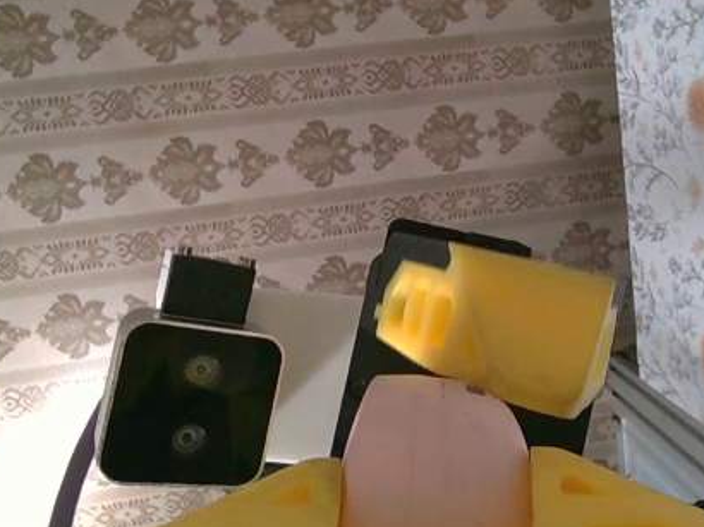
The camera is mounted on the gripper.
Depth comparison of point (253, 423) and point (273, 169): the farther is point (273, 169).
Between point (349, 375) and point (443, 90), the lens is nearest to point (349, 375).
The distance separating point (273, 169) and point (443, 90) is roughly 7.6 inches.
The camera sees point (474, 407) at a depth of 3.6 inches.
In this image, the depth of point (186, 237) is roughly 27.8 inches.
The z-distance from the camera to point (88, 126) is 26.8 inches.
